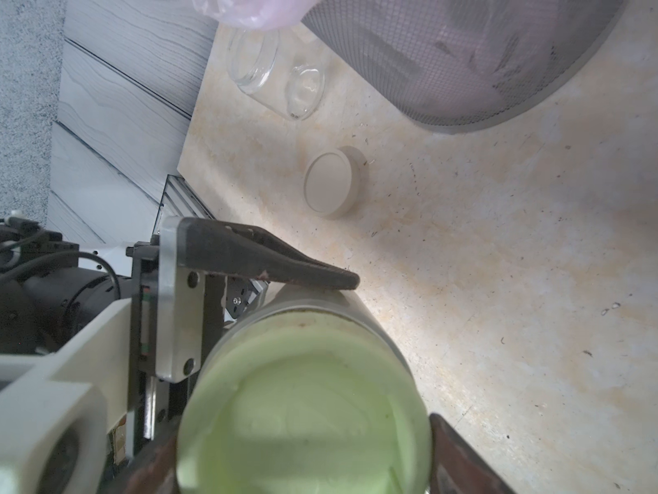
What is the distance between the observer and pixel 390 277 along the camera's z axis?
30.9cm

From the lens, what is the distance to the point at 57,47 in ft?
1.429

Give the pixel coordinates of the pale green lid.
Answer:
(303, 411)

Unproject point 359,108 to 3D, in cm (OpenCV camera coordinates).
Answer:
(3.5, -15.5, 34.9)

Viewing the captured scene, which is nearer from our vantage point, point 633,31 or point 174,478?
point 174,478

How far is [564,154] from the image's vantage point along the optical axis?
0.767ft

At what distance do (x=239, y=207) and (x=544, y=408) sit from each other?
1.498ft

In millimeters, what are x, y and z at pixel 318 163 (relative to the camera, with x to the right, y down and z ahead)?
(-15, -99, 363)

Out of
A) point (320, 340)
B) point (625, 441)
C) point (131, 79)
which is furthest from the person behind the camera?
point (131, 79)

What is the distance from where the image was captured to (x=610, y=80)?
0.733ft

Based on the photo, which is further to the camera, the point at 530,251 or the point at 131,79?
the point at 131,79

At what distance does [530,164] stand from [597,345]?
0.137m

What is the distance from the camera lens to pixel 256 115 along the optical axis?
0.471 m

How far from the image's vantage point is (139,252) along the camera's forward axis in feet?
0.425

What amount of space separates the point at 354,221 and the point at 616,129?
0.220 meters

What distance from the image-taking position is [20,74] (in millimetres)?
420

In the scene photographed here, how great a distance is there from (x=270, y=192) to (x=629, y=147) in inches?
14.78

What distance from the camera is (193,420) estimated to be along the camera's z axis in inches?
2.83
